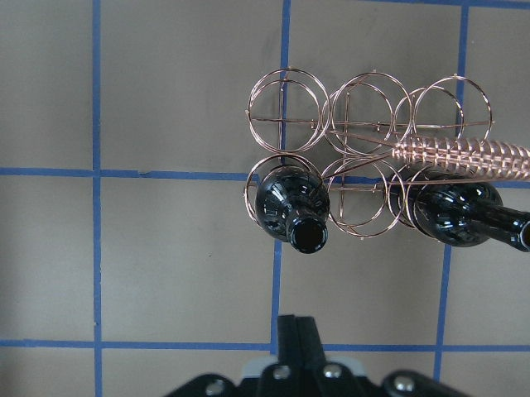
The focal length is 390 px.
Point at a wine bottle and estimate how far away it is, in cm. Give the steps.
Location: (291, 196)
Edges: (255, 206), (328, 211)
Size in pixels = √((328 - 255)² + (211 - 206)²) = 73 px
True size ≈ 7.0 cm
Distance = focal length × true size / size in pixels = 390 × 7.0 / 73 = 37.4 cm
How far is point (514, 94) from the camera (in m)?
0.52
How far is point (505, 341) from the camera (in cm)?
55.6
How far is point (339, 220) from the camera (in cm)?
52.9
